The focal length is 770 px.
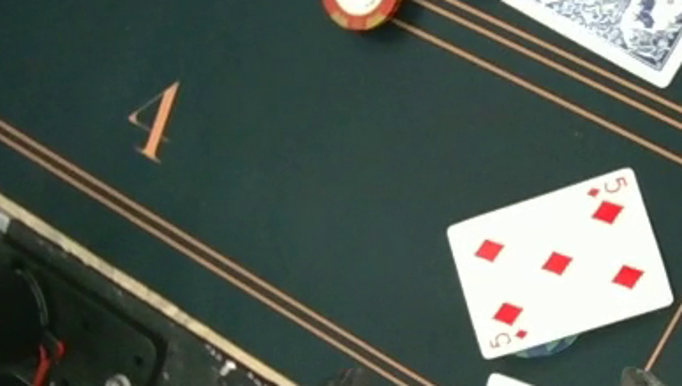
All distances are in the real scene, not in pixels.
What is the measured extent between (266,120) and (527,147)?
13.9cm

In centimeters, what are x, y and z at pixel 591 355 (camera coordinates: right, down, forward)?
(11.3, 7.3, 33.1)

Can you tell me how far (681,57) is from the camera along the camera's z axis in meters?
0.312

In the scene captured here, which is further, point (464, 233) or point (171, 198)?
point (171, 198)

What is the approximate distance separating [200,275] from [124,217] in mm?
58

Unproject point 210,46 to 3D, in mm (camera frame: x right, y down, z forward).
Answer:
(-64, -74, 429)

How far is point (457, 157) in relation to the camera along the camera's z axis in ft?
1.189

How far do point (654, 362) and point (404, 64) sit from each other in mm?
182

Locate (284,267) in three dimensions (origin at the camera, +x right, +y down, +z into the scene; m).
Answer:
(-0.028, 0.039, 0.410)

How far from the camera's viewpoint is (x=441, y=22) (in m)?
0.366

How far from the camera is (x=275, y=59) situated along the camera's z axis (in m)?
0.410

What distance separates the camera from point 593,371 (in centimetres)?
33.1

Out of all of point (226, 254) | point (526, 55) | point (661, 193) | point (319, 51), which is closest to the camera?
point (661, 193)

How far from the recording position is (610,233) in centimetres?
32.2

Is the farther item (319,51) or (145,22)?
(145,22)

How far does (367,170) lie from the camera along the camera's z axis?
38.6cm

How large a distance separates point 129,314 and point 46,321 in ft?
0.163

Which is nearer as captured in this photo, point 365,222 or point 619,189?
point 619,189

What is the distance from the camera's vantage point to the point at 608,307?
0.317 m

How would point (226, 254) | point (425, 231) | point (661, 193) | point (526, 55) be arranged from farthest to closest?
1. point (226, 254)
2. point (425, 231)
3. point (526, 55)
4. point (661, 193)

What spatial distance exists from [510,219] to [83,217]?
0.257 m

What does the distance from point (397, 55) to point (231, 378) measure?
0.194 meters

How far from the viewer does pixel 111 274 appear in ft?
1.533
